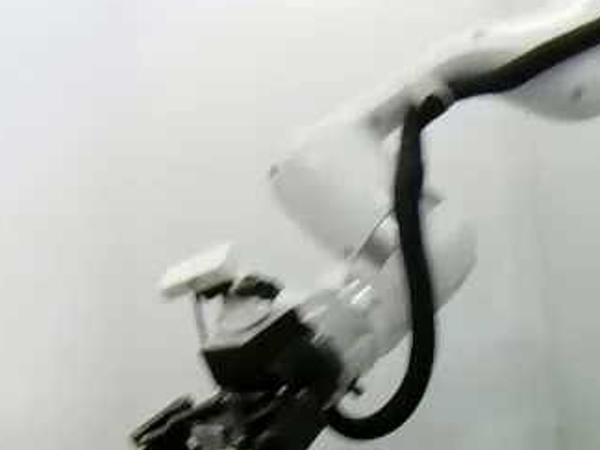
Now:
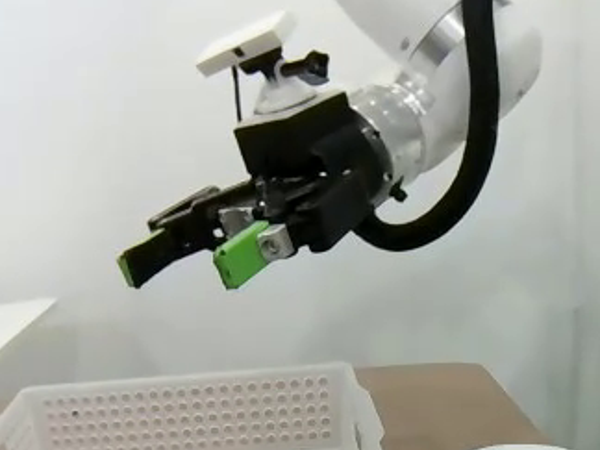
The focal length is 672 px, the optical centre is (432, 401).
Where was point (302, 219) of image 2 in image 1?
[263, 446]
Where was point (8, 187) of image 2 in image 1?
[3, 348]
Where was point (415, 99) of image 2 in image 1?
[363, 296]
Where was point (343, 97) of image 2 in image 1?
[292, 313]
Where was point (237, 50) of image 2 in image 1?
[193, 282]
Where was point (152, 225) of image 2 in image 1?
[136, 440]
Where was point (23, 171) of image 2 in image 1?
[16, 332]
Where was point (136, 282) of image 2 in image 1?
out of view
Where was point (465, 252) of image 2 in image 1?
[447, 385]
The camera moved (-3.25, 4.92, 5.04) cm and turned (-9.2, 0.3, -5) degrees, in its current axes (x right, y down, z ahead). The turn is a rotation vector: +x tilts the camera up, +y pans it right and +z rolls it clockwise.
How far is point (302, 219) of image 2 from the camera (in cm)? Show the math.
Match in image 1: (263, 446)
Lens distortion: too large to triangulate
Depth ≈ 34.2 cm
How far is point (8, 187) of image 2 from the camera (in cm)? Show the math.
Match in image 1: (3, 348)
Lens distortion: too large to triangulate
Depth ≈ 111.7 cm
